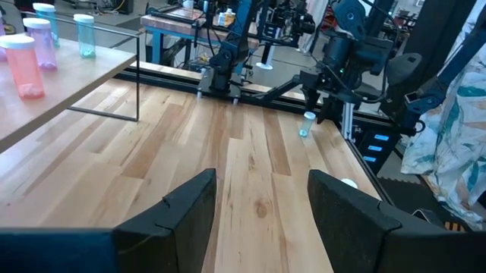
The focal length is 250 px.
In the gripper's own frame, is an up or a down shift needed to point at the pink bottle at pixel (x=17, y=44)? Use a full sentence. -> In the gripper's frame, the vertical direction toward the pink bottle at pixel (x=17, y=44) is up.
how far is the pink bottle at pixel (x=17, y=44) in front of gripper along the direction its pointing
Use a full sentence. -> Depth-wise, along the approach, the pink bottle at pixel (x=17, y=44) lies in front of the fingers by 165 millimetres.
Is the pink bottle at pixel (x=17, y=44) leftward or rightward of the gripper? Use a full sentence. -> Relative to the gripper, the pink bottle at pixel (x=17, y=44) is on the left.
